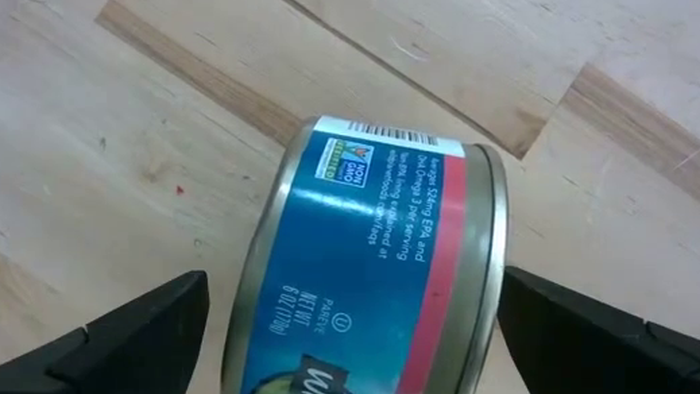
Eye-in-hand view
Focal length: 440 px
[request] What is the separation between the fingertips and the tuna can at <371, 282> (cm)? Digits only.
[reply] 3
